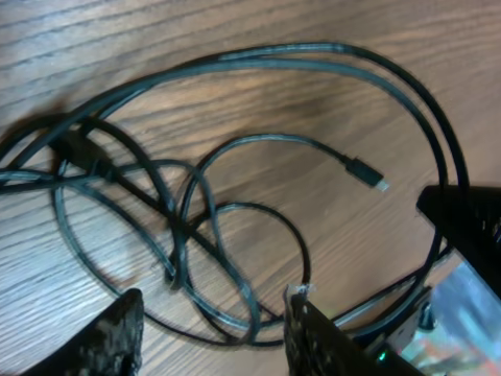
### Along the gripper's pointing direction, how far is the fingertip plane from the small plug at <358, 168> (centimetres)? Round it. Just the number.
14

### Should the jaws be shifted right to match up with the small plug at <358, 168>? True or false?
true

